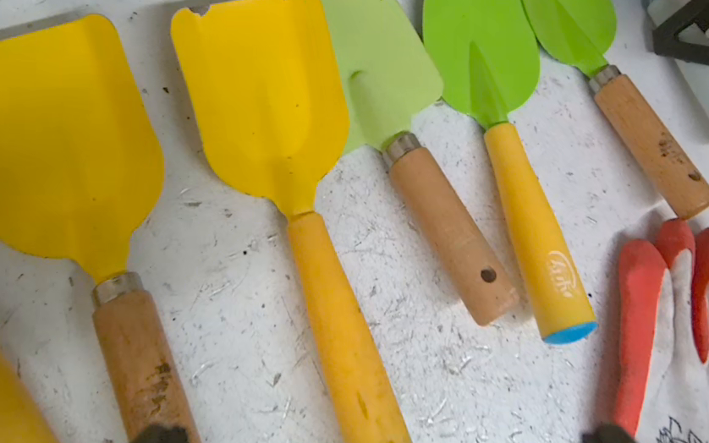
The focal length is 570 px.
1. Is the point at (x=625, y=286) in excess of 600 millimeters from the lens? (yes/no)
no
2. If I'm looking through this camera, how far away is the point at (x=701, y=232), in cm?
31.0
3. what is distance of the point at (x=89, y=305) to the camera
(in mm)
240
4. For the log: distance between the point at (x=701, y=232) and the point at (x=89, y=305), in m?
0.309
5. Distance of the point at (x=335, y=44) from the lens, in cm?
28.3
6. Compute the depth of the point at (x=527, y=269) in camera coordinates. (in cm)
27.3
